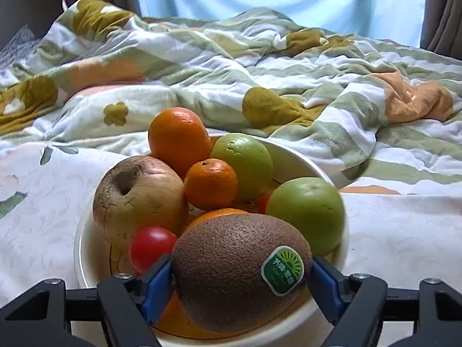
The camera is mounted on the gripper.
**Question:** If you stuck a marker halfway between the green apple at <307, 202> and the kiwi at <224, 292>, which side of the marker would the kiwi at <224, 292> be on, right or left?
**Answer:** left

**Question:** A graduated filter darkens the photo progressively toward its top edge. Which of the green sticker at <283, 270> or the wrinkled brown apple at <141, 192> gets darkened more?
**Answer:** the wrinkled brown apple

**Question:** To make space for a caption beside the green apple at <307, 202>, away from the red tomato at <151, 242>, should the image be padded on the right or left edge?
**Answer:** right

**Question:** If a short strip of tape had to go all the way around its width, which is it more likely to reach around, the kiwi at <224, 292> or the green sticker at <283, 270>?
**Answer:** the green sticker

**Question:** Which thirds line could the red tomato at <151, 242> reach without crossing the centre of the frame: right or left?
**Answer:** left

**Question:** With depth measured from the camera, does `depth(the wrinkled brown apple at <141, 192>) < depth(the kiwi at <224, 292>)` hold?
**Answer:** no

